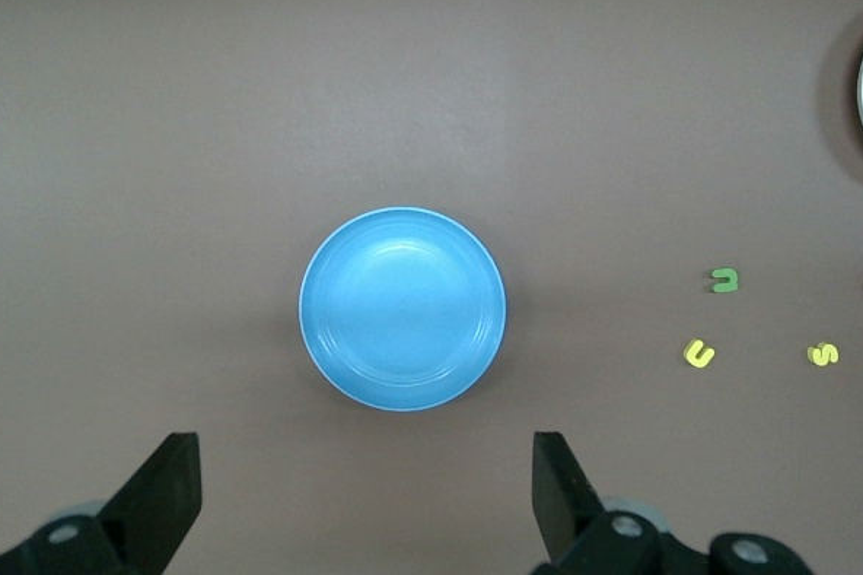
Question: How far forward, along the gripper's axis, is the blue plate at <401, 298> from the tips of the jaws?
A) 393 mm
B) 780 mm
C) 1546 mm
Answer: A

